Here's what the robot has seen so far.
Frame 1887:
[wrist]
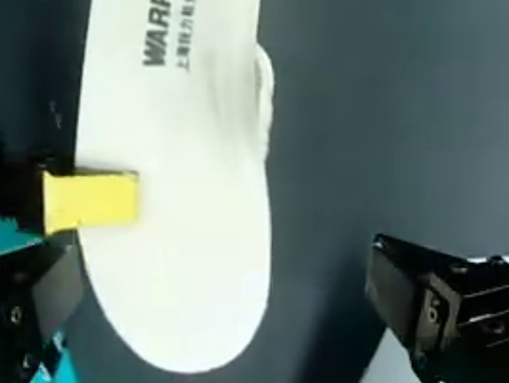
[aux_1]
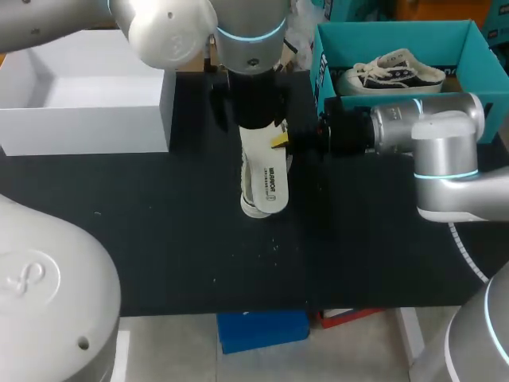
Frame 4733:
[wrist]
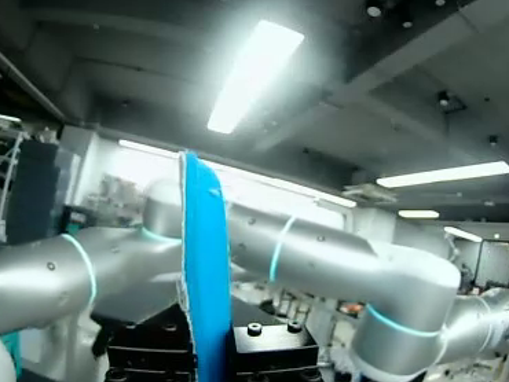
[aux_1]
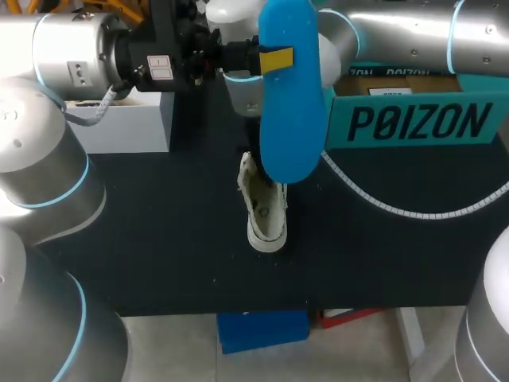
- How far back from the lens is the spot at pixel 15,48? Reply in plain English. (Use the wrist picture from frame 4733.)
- Along the camera's viewing axis, the spot at pixel 15,48 is 2.23 m out.
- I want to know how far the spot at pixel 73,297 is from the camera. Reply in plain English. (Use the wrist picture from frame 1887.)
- The camera's distance to the spot at pixel 73,297 comes out to 0.10 m.
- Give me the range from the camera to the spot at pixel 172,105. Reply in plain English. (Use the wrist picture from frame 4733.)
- Seen from the camera, the spot at pixel 172,105 lies at a depth of 4.06 m.
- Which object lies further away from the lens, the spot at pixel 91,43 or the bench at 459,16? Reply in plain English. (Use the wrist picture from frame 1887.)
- Ranking the spot at pixel 91,43 and the bench at 459,16 by depth, the farther comes out as the bench at 459,16.
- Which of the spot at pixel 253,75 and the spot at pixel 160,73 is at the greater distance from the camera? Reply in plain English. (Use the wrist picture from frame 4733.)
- Given the spot at pixel 253,75 and the spot at pixel 160,73, the farther one from the lens is the spot at pixel 160,73.
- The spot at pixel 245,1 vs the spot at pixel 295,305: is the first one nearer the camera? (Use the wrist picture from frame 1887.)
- yes
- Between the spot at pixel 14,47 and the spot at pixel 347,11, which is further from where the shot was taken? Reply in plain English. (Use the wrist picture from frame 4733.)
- Of the spot at pixel 347,11 and the spot at pixel 14,47, the more distant from the viewpoint is the spot at pixel 14,47.
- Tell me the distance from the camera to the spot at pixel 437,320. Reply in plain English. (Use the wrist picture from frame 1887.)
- The estimated depth of the spot at pixel 437,320 from the camera is 0.08 m.
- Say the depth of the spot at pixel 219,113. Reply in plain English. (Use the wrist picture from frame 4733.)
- In camera coordinates, the spot at pixel 219,113 has a depth of 3.04 m.
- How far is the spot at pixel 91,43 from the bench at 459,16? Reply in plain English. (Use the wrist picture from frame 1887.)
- The distance from the spot at pixel 91,43 to the bench at 459,16 is 0.29 m.
